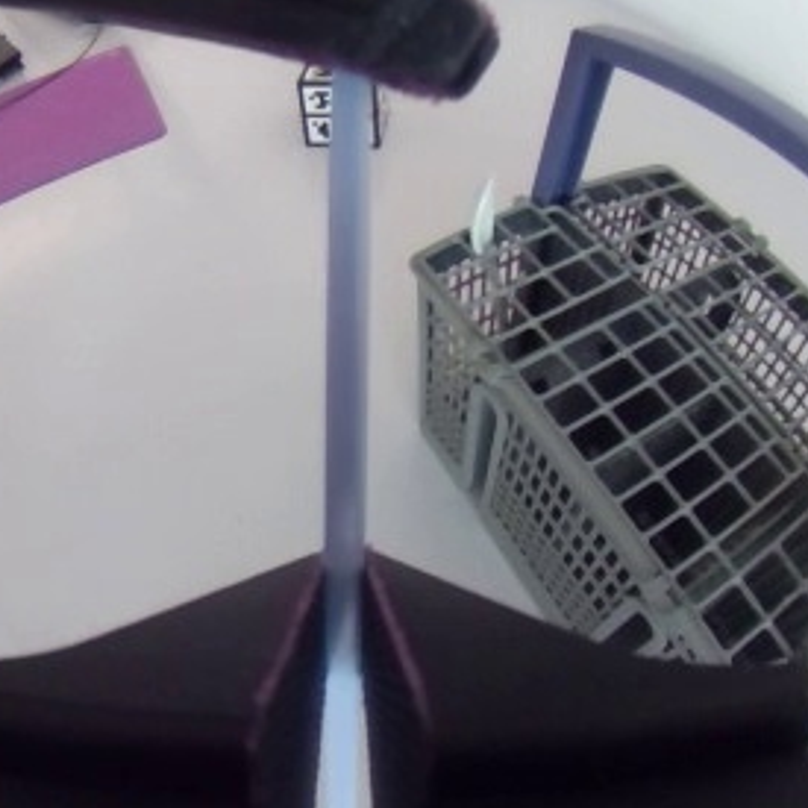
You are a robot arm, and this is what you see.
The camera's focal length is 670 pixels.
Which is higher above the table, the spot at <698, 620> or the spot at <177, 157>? The spot at <698, 620> is higher.
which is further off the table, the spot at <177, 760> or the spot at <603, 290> It's the spot at <177, 760>.
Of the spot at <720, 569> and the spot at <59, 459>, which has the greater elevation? It's the spot at <720, 569>.
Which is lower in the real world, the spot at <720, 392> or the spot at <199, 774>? The spot at <720, 392> is lower.
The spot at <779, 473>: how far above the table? It's 120 millimetres up.
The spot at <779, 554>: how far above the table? It's 120 millimetres up.
